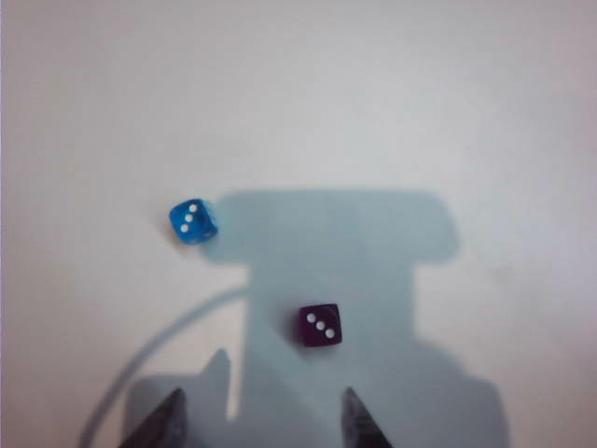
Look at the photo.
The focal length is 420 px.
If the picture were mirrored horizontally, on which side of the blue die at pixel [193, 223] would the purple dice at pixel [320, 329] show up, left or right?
Left
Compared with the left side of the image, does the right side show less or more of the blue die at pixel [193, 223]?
Less
